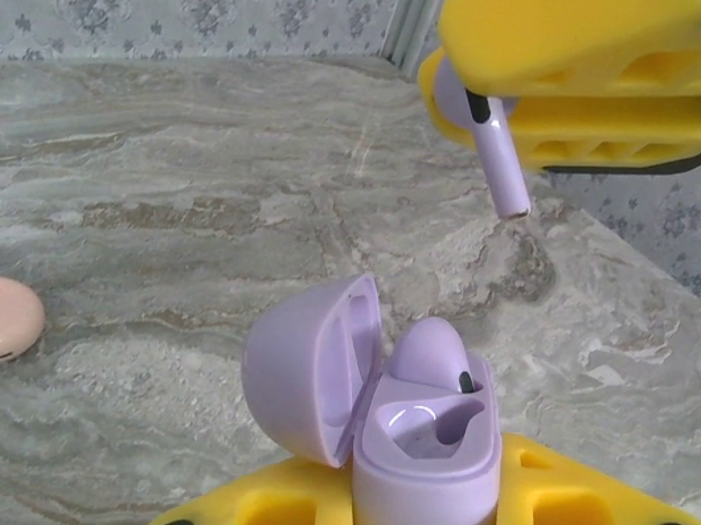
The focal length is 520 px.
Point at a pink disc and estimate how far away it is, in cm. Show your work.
Location: (7, 320)
Endpoints: (16, 281), (16, 356)
Size in pixels = 356 - 281 = 75 px
Real size: about 3.8 cm
Depth = focal length * real size / size in pixels = 520 * 3.8 / 75 = 26.3 cm
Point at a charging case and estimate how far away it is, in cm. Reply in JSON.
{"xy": [423, 479], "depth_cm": 5.8}
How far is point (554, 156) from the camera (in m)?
0.111
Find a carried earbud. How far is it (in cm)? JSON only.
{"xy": [499, 161], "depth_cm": 8.7}
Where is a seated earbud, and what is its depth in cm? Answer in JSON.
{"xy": [430, 351], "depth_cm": 7.4}
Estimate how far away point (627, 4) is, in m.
0.062
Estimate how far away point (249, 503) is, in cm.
6.4
